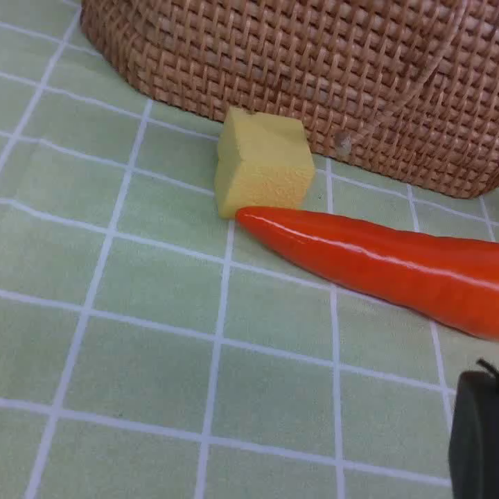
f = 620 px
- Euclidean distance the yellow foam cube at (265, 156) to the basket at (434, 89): 9 cm.
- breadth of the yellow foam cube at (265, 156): 4 cm.
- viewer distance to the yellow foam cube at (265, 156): 26 cm.
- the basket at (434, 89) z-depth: 29 cm.
